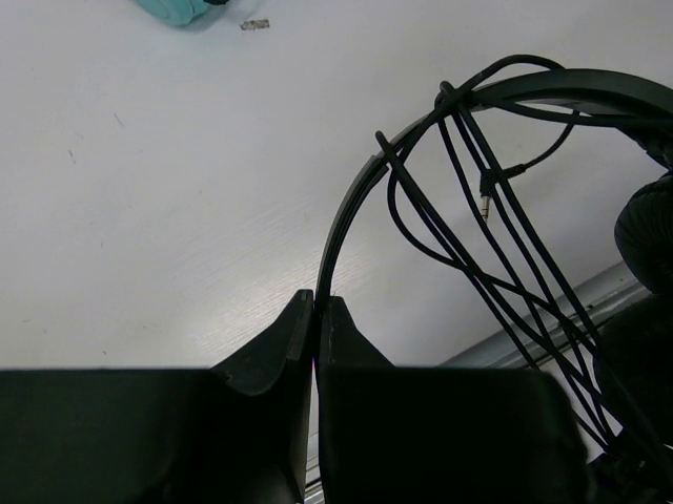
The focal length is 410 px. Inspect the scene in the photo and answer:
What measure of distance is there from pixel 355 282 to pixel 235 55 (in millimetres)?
263

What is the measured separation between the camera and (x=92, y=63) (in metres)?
0.44

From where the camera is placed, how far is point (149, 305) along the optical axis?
0.41m

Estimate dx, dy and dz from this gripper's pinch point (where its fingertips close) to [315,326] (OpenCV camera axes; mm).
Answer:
(0, 4, -25)

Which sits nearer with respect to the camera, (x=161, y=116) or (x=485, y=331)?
(x=485, y=331)

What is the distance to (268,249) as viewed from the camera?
404 millimetres

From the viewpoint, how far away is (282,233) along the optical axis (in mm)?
404

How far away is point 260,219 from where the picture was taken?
407 millimetres

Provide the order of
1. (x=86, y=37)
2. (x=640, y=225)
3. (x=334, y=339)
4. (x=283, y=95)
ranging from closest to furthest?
(x=334, y=339)
(x=640, y=225)
(x=283, y=95)
(x=86, y=37)

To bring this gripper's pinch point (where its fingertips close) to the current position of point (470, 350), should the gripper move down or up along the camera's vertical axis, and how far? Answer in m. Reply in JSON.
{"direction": "down", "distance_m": 0.070}

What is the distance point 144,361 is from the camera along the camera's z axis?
0.41m

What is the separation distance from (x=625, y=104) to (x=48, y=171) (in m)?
0.51

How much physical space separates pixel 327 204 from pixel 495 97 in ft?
0.95

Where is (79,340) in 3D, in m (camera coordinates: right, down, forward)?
(-0.265, 0.088, 0.422)

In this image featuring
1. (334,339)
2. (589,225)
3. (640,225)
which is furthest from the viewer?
(589,225)

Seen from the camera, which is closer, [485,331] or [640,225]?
[640,225]

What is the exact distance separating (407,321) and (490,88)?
293mm

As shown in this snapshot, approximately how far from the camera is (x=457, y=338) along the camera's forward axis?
0.38 metres

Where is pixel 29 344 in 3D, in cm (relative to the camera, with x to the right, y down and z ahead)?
(-32.1, 9.4, 42.8)

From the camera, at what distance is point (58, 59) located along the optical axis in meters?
0.44

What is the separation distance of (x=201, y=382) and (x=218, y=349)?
389mm

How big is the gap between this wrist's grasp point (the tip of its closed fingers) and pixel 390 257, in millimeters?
248

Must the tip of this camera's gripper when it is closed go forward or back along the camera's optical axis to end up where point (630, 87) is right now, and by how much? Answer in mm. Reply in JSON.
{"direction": "back", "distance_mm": 37}

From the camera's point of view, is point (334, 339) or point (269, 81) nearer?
point (334, 339)

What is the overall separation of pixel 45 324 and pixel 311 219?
301mm

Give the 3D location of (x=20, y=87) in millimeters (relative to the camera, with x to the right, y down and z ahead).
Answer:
(-345, -184, 447)

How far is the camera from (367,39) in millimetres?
405
